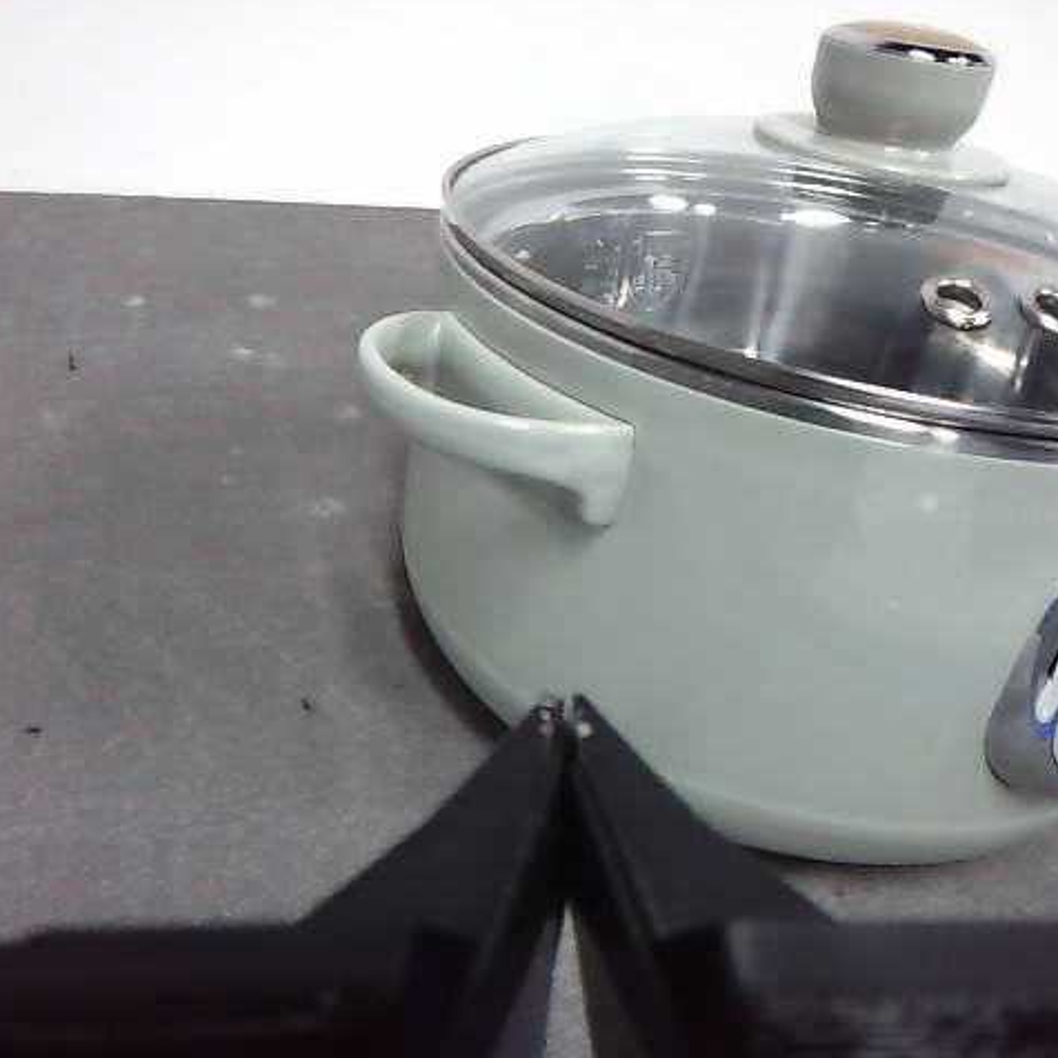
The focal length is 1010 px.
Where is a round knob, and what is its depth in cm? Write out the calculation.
Location: (894, 85)
Opposite edges: (813, 73), (982, 97)
Apparent span = sqrt((982 - 813)^2 + (97 - 73)^2) = 171 px
Real span ≈ 4.3 cm
Depth = focal length * real span / apparent span = 1010 * 4.3 / 171 = 25.4 cm
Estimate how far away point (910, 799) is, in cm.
24.4
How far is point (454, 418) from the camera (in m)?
0.217
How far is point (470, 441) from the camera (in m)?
0.216
